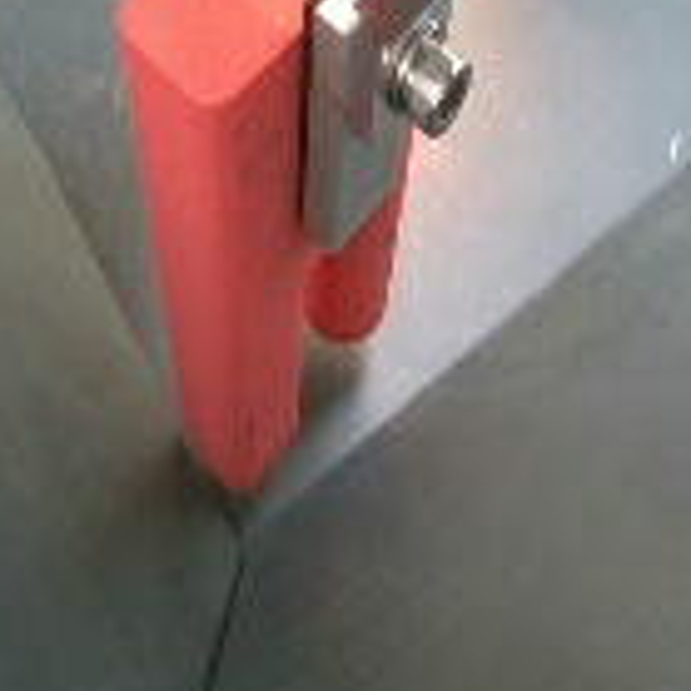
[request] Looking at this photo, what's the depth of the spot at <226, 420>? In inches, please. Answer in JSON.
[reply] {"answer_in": 6.5}
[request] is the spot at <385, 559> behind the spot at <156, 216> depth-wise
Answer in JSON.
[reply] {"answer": true}
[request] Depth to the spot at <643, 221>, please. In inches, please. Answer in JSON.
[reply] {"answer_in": 9.5}
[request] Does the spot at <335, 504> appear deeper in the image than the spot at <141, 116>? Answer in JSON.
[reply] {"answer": true}
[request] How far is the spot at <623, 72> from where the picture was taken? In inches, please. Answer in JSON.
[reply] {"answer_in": 11.3}
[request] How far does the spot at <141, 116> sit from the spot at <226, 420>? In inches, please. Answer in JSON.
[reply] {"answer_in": 2.4}
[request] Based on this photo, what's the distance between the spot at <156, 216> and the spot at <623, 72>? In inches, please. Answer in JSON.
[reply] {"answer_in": 8.3}
